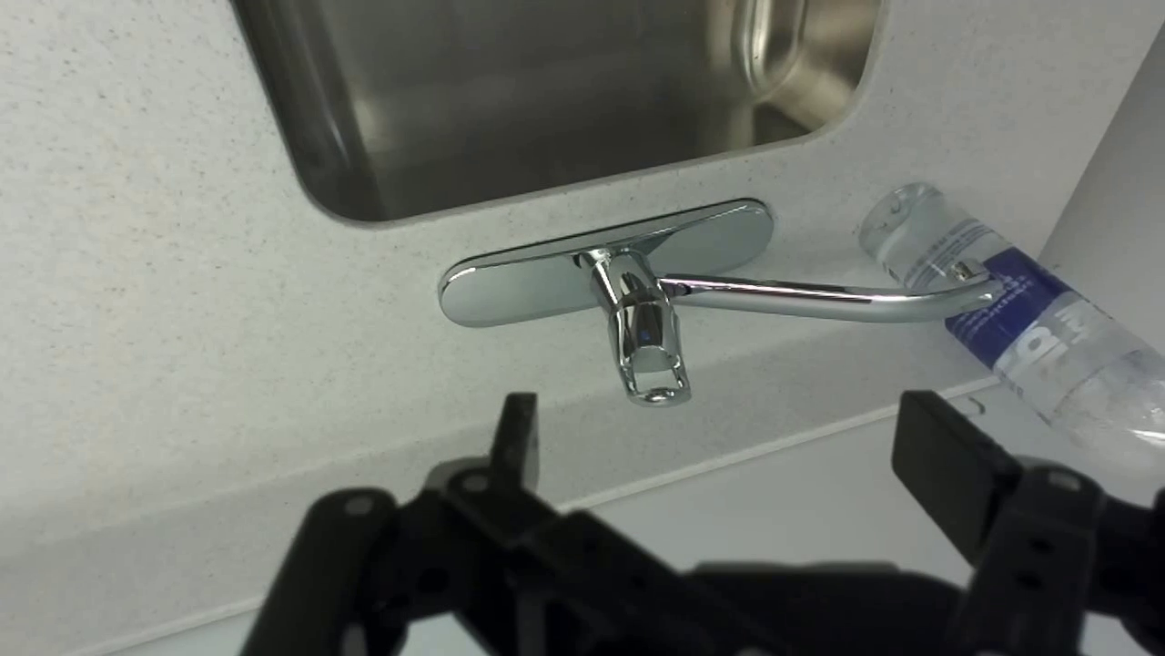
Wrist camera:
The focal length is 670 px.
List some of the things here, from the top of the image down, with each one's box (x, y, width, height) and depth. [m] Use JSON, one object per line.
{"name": "stainless steel sink", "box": [236, 0, 644, 220], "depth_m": 0.522}
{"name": "clear plastic bottle", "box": [859, 183, 306, 290], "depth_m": 0.437}
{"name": "chrome faucet", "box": [439, 200, 563, 207], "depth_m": 0.462}

